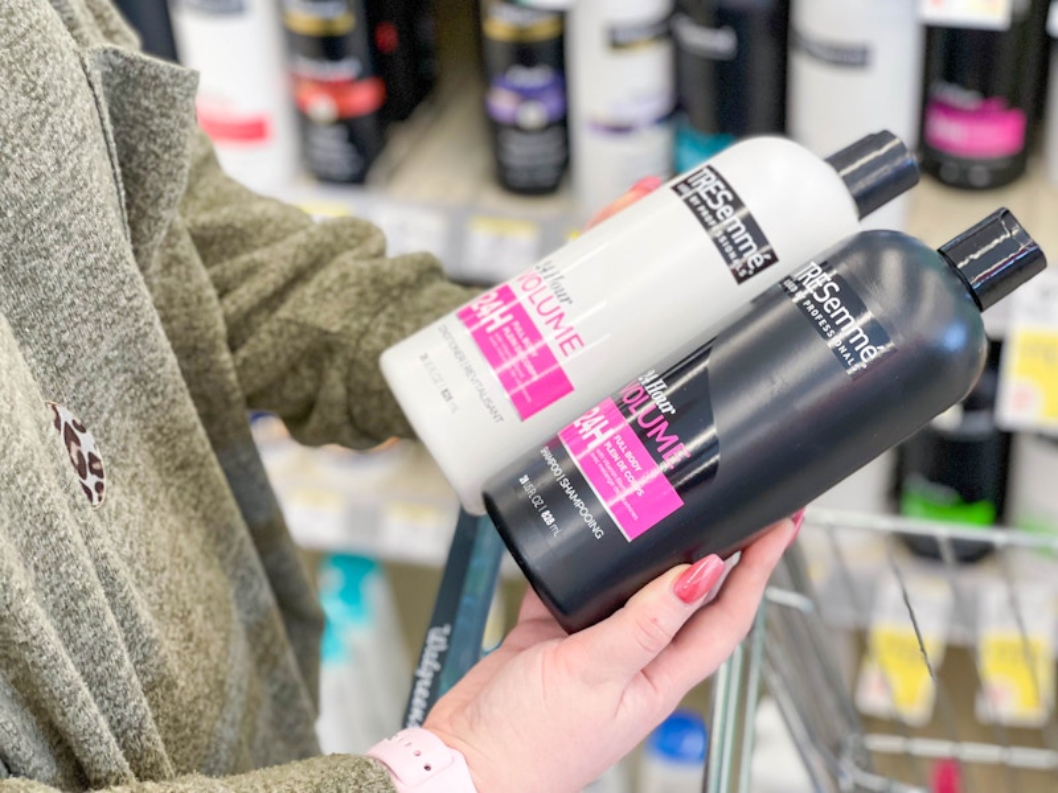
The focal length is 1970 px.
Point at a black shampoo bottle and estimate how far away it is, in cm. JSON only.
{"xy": [758, 416], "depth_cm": 75.9}
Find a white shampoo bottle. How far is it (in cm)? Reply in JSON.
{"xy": [627, 299], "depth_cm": 82.0}
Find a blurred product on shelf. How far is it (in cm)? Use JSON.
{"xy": [958, 468], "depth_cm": 131.3}
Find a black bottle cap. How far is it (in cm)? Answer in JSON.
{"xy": [995, 257], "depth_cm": 77.5}
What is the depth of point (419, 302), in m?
0.930
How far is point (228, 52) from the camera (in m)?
1.320
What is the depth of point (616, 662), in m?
0.746
